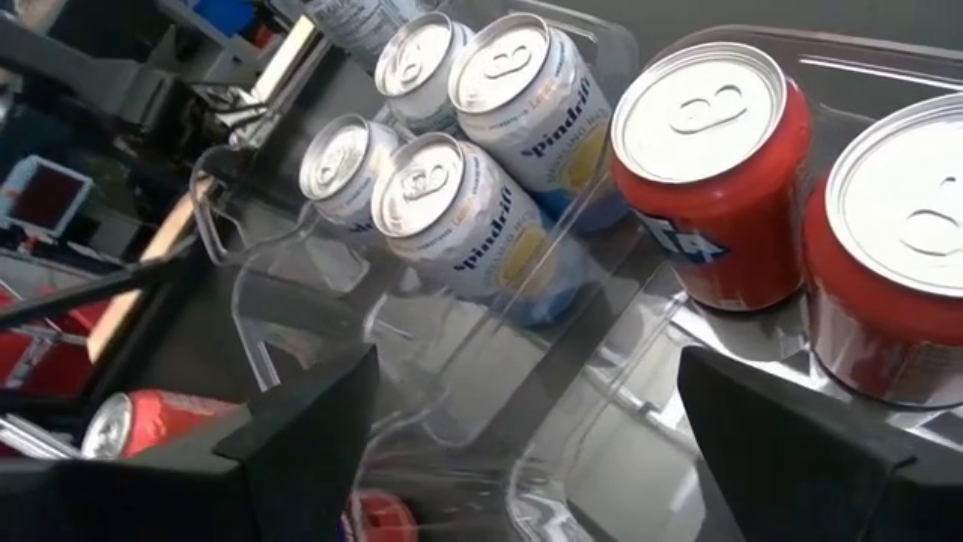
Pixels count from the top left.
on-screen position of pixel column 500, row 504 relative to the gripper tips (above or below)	Below.
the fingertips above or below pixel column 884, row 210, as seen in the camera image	Below.
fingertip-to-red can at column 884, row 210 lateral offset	Right by 9.0 cm.
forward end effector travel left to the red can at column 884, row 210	2.4 cm.
